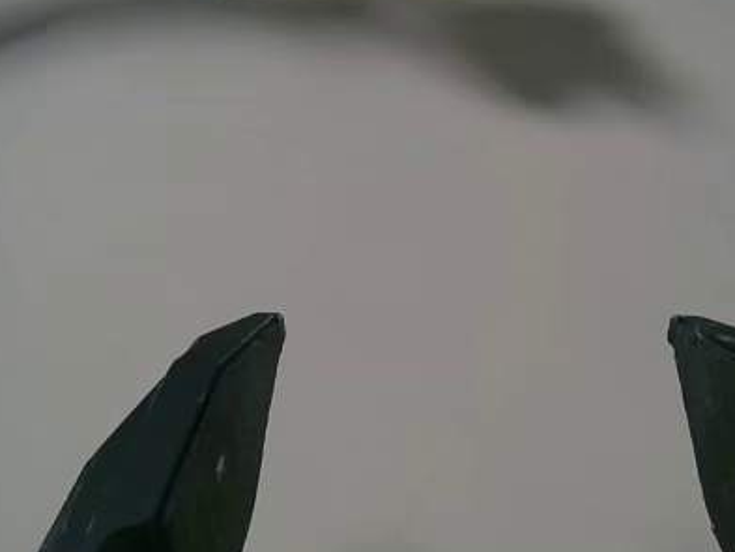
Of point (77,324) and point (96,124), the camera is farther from point (96,124).
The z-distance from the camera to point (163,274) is 251 millimetres.
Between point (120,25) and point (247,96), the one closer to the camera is point (247,96).
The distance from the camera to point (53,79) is 359 millimetres.
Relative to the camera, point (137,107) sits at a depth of 340 millimetres.
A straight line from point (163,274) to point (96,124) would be 111 millimetres long.
